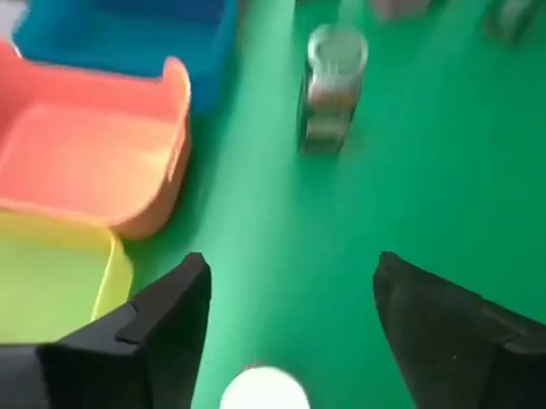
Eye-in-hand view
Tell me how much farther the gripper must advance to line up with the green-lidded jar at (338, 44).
The green-lidded jar at (338, 44): 19.5 centimeters.
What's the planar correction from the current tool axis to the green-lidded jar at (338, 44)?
Go 4.8 centimeters to the right and 7.6 centimeters up.
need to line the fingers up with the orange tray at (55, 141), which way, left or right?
Left, judging by the image.
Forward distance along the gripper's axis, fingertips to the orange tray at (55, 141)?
The orange tray at (55, 141): 26.2 centimeters.
